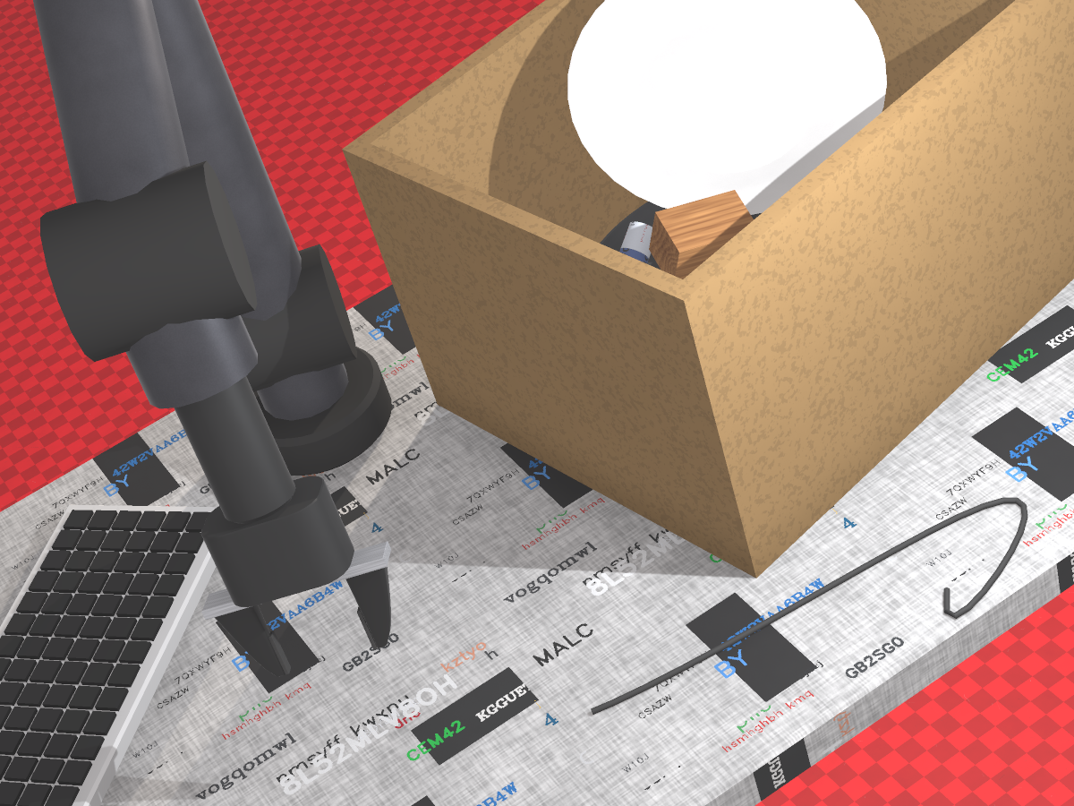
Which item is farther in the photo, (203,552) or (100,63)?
(203,552)

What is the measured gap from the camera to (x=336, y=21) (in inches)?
149.71

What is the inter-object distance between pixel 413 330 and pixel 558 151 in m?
0.16

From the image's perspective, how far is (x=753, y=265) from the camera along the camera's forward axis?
46.35 inches

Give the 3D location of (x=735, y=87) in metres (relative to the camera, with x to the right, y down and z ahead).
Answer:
(0.126, -0.200, 1.355)

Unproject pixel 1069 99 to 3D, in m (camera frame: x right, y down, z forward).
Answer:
(0.334, -0.190, 1.337)

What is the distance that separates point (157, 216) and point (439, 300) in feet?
1.10

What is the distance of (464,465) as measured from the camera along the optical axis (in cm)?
143.0

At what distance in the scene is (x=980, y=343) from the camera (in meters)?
1.37

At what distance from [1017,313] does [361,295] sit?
6.176 ft

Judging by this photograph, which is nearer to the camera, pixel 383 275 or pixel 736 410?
pixel 736 410

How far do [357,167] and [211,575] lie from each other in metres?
0.29

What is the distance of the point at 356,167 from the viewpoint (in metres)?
1.34

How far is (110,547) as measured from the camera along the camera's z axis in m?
1.43

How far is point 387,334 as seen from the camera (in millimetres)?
1557

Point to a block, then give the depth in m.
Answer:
(695, 231), 1.243 m

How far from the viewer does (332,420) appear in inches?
56.81
